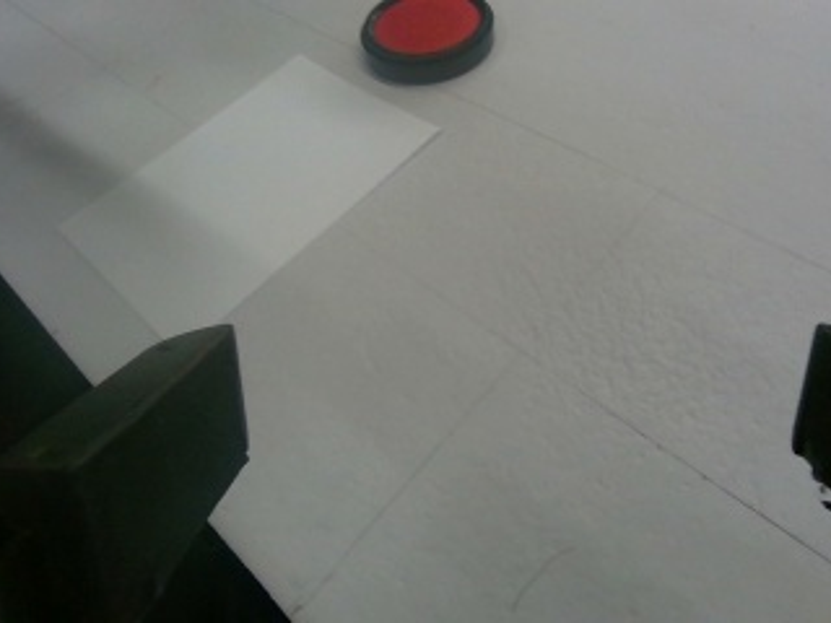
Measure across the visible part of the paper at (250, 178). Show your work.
Actual size: about 14.5 cm
Opposite edges: (120, 290), (357, 88)
Size in pixels = sqrt((357 - 120)^2 + (290 - 88)^2) = 311 px
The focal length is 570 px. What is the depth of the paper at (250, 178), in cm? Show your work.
Depth = focal length * actual size / size in pixels = 570 * 14.5 / 311 = 26.6 cm
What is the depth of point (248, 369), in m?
0.205
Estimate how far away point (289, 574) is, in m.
0.167
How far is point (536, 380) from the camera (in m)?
0.191
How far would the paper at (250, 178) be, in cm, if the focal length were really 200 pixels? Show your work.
Depth = focal length * actual size / size in pixels = 200 * 14.5 / 311 = 9.3 cm
